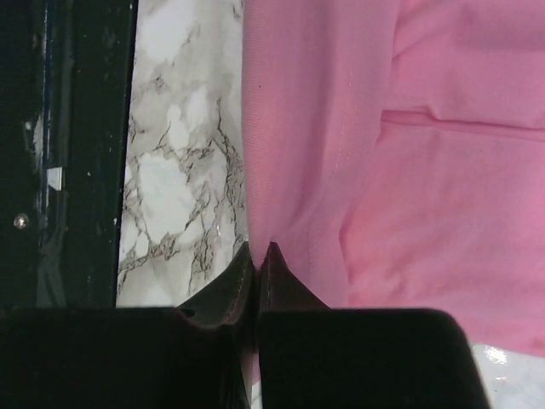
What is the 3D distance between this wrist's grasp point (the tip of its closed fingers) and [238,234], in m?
0.062

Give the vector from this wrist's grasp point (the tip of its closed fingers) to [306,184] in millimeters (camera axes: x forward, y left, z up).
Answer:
(17, -22, 30)

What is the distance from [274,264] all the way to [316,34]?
0.373 ft

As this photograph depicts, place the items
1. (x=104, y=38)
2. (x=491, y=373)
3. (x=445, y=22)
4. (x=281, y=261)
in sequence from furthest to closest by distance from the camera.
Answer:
(x=104, y=38) > (x=491, y=373) > (x=445, y=22) > (x=281, y=261)

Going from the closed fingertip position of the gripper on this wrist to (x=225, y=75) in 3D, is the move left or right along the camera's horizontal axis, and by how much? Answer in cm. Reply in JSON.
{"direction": "left", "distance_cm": 2.3}

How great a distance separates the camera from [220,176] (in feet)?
0.677

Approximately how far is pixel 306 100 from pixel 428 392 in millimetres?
149

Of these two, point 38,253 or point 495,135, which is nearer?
point 495,135

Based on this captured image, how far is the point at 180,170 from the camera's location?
0.695 ft

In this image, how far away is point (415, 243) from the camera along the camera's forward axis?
18.2 centimetres

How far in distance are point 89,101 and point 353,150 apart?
0.579 ft

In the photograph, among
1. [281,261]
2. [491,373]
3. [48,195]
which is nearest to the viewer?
[281,261]

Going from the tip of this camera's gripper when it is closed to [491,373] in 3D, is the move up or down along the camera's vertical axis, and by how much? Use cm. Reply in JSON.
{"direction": "down", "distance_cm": 7.4}

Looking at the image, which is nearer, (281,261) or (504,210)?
(281,261)

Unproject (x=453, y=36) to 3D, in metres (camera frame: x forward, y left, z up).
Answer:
(0.166, -0.089, 0.085)

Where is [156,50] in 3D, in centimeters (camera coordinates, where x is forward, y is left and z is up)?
(20.5, 7.3, 9.6)

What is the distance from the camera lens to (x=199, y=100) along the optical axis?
20.3cm

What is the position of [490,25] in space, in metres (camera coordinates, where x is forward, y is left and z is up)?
(0.160, -0.105, 0.088)

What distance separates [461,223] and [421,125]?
2.21 inches

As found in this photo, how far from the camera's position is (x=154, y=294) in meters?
0.228

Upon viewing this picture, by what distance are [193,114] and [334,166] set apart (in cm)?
9.4

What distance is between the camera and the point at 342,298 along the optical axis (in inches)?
7.27

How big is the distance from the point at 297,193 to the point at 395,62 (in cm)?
8.6

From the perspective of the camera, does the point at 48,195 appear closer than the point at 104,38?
No

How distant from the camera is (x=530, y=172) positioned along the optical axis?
0.542 ft

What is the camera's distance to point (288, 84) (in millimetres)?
156

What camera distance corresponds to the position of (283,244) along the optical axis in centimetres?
16.4
